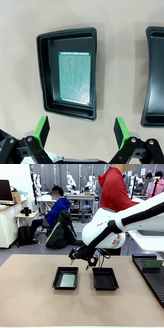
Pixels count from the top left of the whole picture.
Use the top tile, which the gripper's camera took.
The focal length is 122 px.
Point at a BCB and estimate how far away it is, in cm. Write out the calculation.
Location: (74, 77)
Edge pixels: (73, 102), (75, 52)
Apparent size = sqrt((75 - 73)^2 + (102 - 52)^2) = 50 px
Physical size ≈ 11.9 cm
Depth = focal length * physical size / apparent size = 122 * 11.9 / 50 = 29.0 cm
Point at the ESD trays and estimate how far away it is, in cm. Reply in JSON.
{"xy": [42, 78], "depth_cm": 28.3}
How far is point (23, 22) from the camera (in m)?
0.29
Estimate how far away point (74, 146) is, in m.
0.34
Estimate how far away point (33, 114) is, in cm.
37.3
